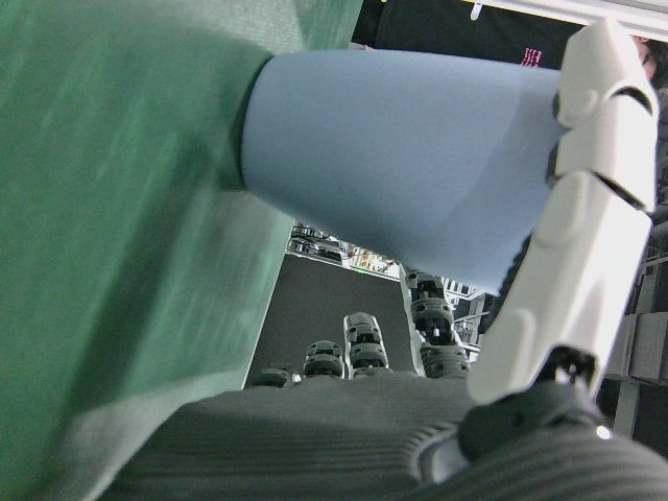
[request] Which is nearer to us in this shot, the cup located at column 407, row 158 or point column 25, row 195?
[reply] Point column 25, row 195
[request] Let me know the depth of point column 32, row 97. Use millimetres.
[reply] Approximately 62mm
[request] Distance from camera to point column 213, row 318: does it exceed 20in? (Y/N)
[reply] N
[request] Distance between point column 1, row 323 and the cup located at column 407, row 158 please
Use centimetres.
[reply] Approximately 9cm
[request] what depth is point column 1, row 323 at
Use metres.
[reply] Approximately 0.07m
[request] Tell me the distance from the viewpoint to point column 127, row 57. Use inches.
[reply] Approximately 3in
